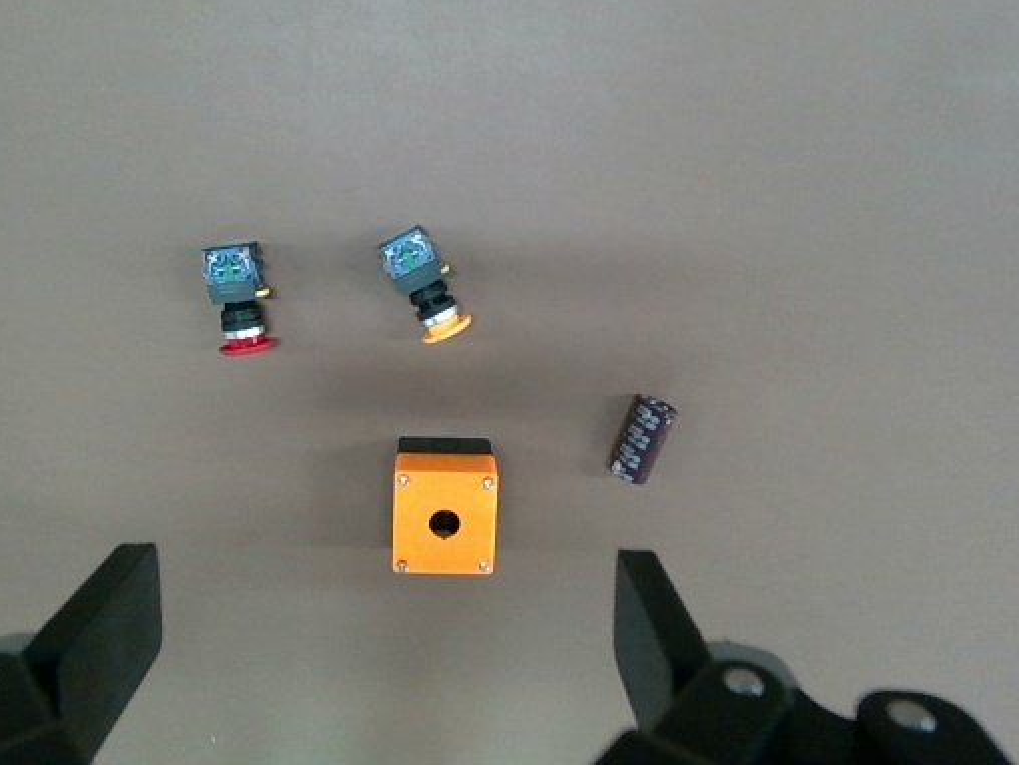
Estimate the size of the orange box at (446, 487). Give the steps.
True size ≈ 9.6 cm
Edges: (446, 438), (446, 573)
Size in pixels = 573 − 438 = 135 px
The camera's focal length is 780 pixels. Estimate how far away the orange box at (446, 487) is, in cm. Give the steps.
Distance from the camera = focal length × true size ÷ size in pixels = 780 × 9.6 ÷ 135 = 55.5 cm
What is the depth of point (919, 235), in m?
0.573
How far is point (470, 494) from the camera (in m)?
0.543
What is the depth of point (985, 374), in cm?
59.8
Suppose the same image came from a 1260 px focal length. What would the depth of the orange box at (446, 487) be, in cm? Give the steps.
Distance from the camera = focal length × true size ÷ size in pixels = 1260 × 9.6 ÷ 135 = 89.6 cm
